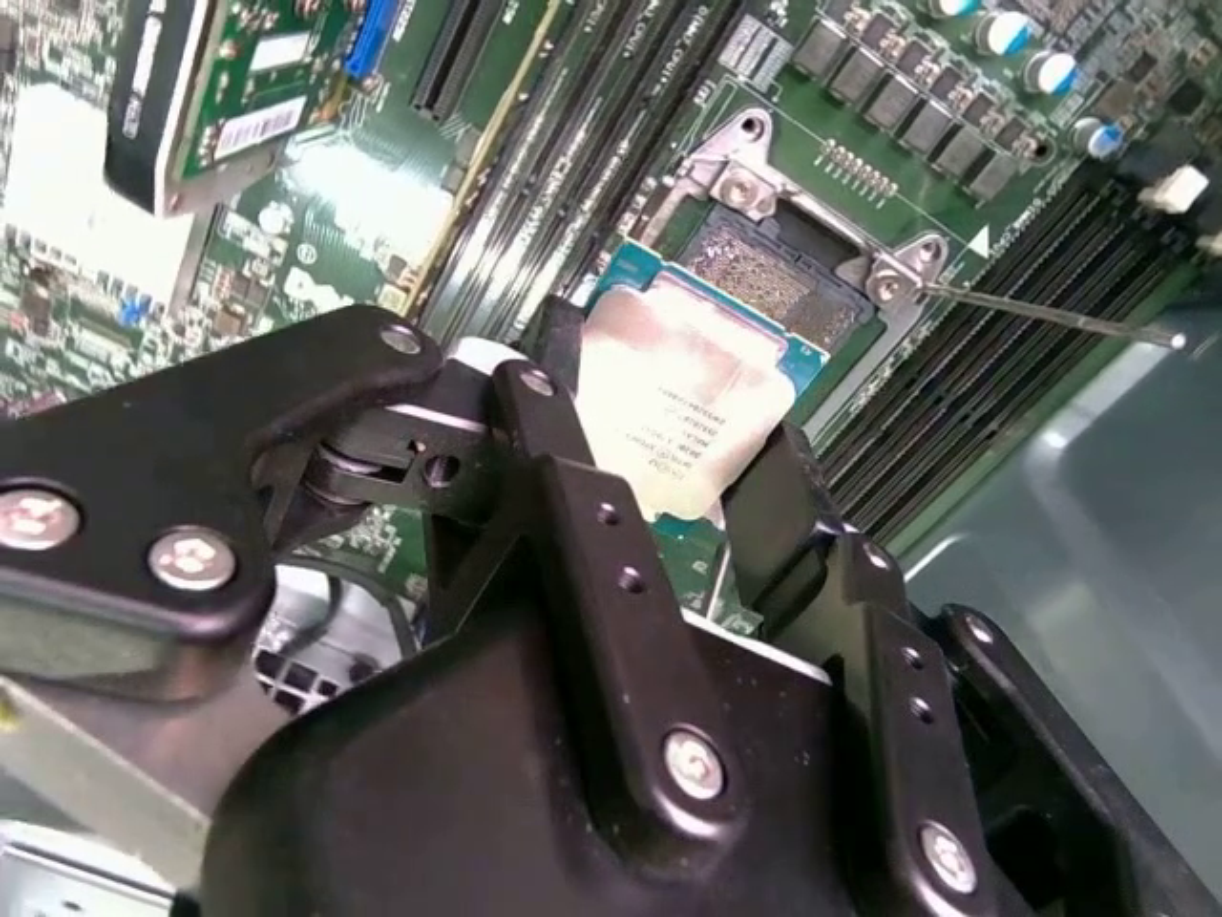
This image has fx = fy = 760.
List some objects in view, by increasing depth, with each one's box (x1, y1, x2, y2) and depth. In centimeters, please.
1. blue and silver capacitor: [974, 11, 1031, 57]; 15.9 cm
2. blue and silver capacitor: [1023, 52, 1079, 96]; 16.3 cm
3. black memory slot: [412, 0, 502, 120]; 16.8 cm
4. blue and silver capacitor: [1073, 117, 1125, 160]; 17.0 cm
5. green computer motherboard: [0, 0, 1222, 437]; 18.6 cm
6. black memory slot: [821, 166, 1190, 541]; 21.1 cm
7. blue connector: [116, 294, 153, 329]; 21.3 cm

